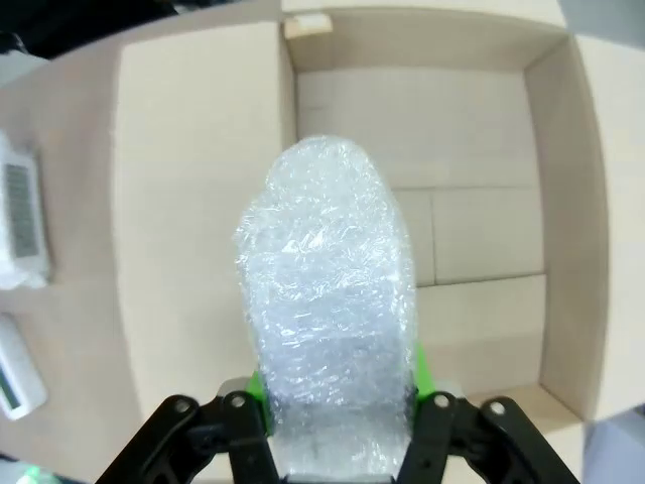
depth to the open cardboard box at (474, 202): 33.2 cm
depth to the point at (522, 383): 34.2 cm
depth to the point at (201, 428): 9.8 cm
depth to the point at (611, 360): 23.3 cm
